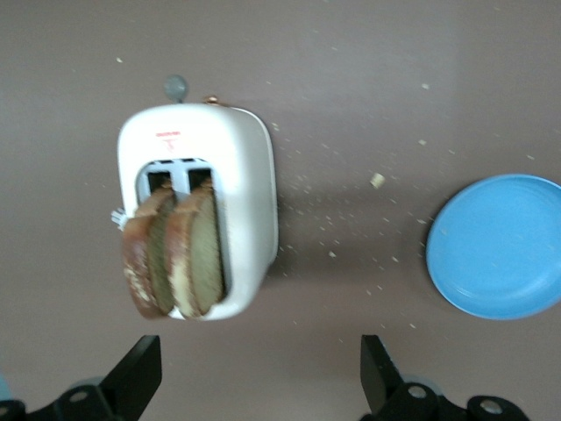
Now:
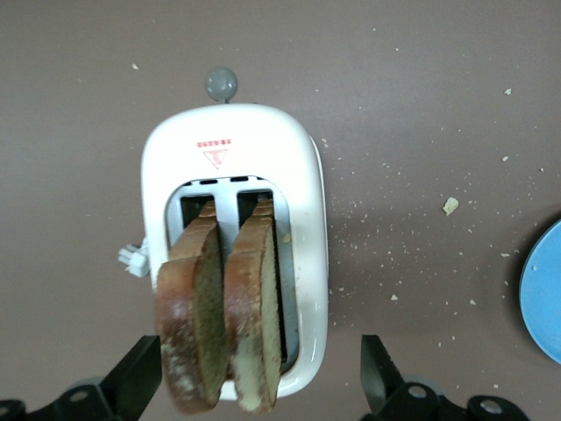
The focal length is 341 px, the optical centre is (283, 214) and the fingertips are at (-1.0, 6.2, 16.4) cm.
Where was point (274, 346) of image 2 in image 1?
[211, 279]
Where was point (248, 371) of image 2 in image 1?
[181, 287]
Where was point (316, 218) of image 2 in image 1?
[244, 190]
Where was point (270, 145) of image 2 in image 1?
[208, 135]
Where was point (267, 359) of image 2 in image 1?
[198, 283]
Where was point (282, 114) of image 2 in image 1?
[218, 112]
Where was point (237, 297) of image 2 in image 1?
[172, 240]
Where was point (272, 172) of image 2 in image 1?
[210, 155]
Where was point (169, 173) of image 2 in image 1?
[137, 155]
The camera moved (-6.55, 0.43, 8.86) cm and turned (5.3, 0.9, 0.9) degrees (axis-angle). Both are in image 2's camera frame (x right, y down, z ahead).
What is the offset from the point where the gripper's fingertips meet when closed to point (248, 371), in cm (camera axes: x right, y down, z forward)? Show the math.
Match in image 1: (181, 287)
Lens distortion: small
Without the rotation = (181, 287) rotated by (-5.3, -0.9, -0.9) degrees = (174, 323)
Parallax in x = 174 − 248 = -74 px
Pixels from centre = 174 − 283 = -109 px
Depth = (focal length × move right − pixels from centre × move ahead) ÷ parallax = (341 × (-6.55) − (-109) × 8.86) ÷ (-74) = (-2233.55 − (-965.74)) ÷ (-74) = -1267.81 ÷ (-74) = 17.1 cm
Right of the camera = (x − centre x) × depth ÷ focal length = (248 − 283) × 17.1 ÷ 341 = -1.8 cm
Down from the camera = (y − centre y) × depth ÷ focal length = (371 − 214) × 17.1 ÷ 341 = 7.9 cm
From the fingertips = (right, down, depth) − fingertips = (-1.8, 7.9, 17.1) − (-1.0, 6.2, 16.4) = (-0.8, 1.7, 0.7) cm
Would the fingertips close on that exact spot? maybe
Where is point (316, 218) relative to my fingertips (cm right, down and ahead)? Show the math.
Match in image 1: (244, 190)
Lens distortion: small
Without the rotation = (244, 190) rotated by (-5.3, -0.9, -0.9) degrees = (239, 222)
Parallax in x = 239 − 316 = -77 px
Pixels from centre = 239 − 283 = -44 px
Depth = (focal length × move right − pixels from centre × move ahead) ÷ parallax = (341 × (-6.55) − (-44) × 8.86) ÷ (-77) = (-2233.55 − (-389.84)) ÷ (-77) = -1843.71 ÷ (-77) = 23.9 cm
Right of the camera = (x − centre x) × depth ÷ focal length = (316 − 283) × 23.9 ÷ 341 = 2.3 cm
Down from the camera = (y − centre y) × depth ÷ focal length = (218 − 214) × 23.9 ÷ 341 = 0.3 cm
From the fingertips = (right, down, depth) − fingertips = (2.3, 0.3, 23.9) − (-1.0, 6.2, 16.4) = (3.3, -5.9, 7.5) cm
Would the fingertips close on that exact spot? no
